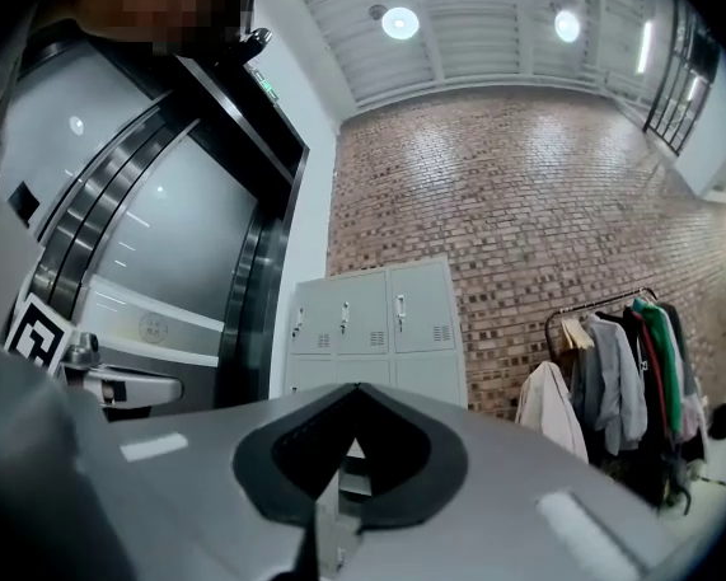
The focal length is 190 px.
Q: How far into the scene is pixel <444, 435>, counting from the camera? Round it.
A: 2 inches
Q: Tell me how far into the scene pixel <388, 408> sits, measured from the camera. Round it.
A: 3 inches
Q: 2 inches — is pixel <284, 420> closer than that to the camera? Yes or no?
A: no
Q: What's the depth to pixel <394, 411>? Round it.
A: 3 inches
